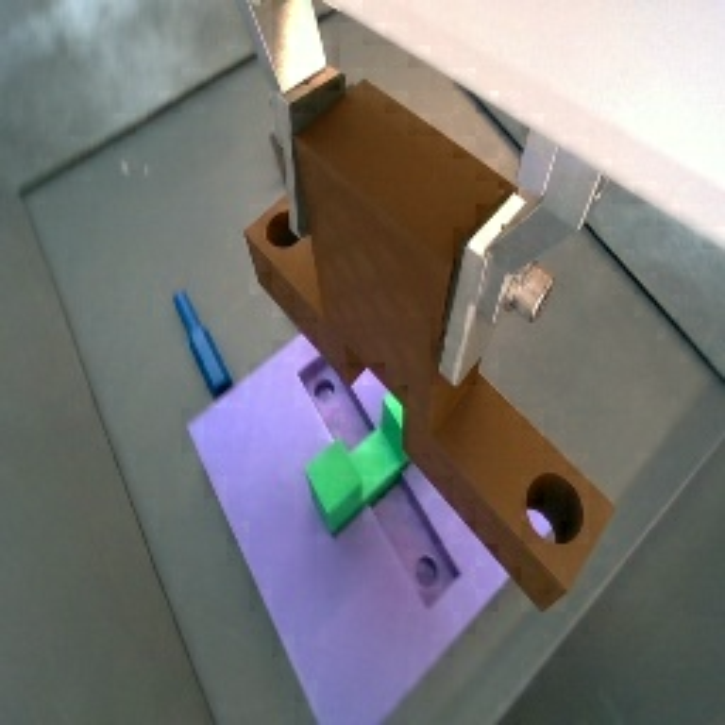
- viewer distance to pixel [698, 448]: 43.0 cm
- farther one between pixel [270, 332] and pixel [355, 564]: Pixel [270, 332]
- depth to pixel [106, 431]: 43.8 cm
